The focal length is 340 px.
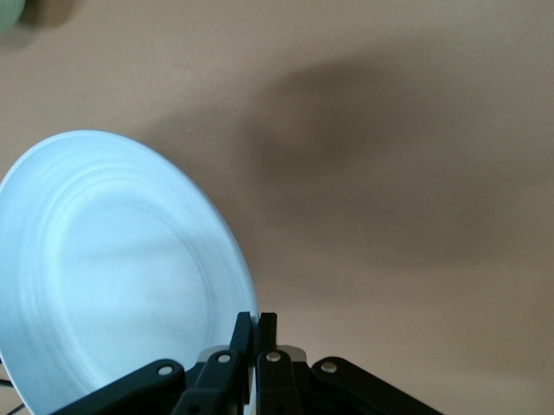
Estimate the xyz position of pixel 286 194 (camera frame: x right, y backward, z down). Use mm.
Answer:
(7, -320, -13)

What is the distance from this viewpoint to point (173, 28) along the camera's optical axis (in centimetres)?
28.6

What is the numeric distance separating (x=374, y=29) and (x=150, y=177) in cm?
18.9

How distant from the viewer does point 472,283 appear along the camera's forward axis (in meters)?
0.30

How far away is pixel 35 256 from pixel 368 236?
0.27m

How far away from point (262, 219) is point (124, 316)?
0.504ft

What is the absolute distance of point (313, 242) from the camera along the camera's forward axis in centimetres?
33.2

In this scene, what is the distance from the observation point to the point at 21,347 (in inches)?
9.20

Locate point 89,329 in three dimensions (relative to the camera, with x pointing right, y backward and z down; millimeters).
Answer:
(-141, -247, 90)

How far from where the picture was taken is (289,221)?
33.0 cm

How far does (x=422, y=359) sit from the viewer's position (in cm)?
34.2

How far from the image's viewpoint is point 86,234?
232 mm

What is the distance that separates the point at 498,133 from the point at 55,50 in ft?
1.33

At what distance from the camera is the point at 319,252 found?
33.4cm

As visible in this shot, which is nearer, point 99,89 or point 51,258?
point 51,258

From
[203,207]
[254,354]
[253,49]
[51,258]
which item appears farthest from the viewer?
[253,49]

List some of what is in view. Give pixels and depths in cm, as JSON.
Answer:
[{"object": "light blue plate", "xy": [113, 269], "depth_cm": 23.4}]

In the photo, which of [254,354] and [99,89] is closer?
[254,354]
